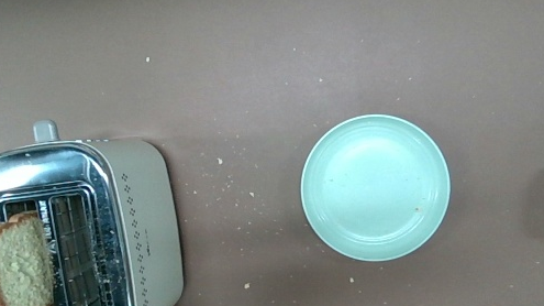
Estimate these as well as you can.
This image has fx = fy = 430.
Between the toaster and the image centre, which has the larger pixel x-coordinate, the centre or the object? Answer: the centre
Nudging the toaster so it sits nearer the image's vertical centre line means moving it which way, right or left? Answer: right
